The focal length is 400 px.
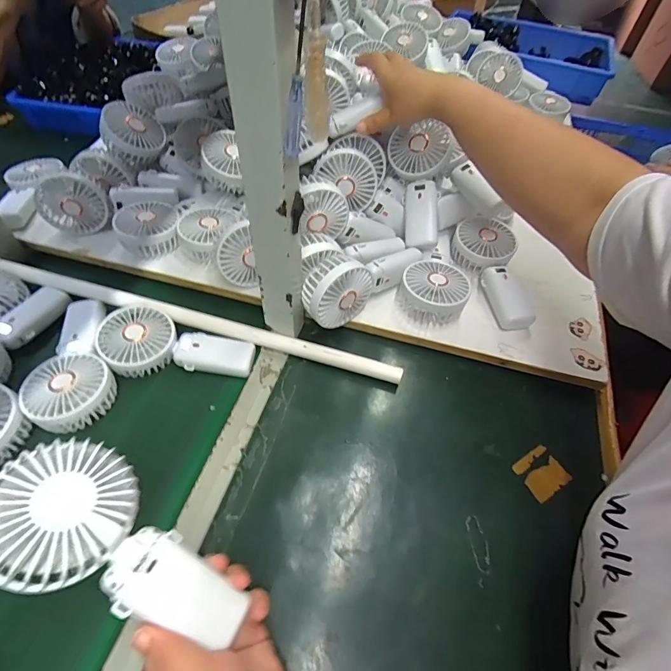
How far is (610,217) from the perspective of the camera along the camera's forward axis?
0.35m

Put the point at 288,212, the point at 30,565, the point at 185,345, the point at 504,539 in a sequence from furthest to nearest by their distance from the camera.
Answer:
the point at 185,345, the point at 504,539, the point at 288,212, the point at 30,565

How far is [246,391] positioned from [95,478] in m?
0.23

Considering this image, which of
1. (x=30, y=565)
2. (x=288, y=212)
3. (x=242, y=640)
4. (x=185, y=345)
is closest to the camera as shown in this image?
(x=30, y=565)

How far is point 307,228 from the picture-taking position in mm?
488

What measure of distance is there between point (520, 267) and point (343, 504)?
0.41 m

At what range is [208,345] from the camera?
0.49m

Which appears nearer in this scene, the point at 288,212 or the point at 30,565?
the point at 30,565

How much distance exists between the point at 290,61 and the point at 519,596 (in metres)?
0.48

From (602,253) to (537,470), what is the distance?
0.24 metres

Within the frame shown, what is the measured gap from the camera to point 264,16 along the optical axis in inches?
9.34

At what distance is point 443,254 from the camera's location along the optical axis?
1.823 ft

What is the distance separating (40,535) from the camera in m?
0.23

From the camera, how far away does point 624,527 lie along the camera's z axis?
24.9 cm

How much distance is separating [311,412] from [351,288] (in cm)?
15.4

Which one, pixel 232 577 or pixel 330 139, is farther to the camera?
pixel 330 139

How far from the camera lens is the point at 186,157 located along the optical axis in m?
0.61

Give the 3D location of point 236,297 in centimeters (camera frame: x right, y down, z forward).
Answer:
(-13.8, -5.3, 54.8)

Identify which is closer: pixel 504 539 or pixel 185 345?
pixel 504 539

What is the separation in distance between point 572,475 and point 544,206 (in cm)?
28.9

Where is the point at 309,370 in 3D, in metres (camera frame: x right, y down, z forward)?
(-0.033, 0.044, 0.491)

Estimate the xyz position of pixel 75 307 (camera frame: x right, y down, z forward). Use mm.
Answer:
(-340, -37, 518)

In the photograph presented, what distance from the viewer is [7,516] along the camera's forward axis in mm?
229
